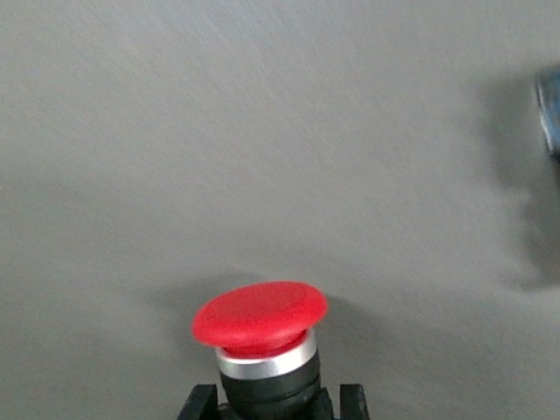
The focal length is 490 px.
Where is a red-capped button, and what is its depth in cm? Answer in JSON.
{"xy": [262, 319], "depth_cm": 13.9}
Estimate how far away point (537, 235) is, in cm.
17.7
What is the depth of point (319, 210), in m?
0.175
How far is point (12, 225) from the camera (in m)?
0.175
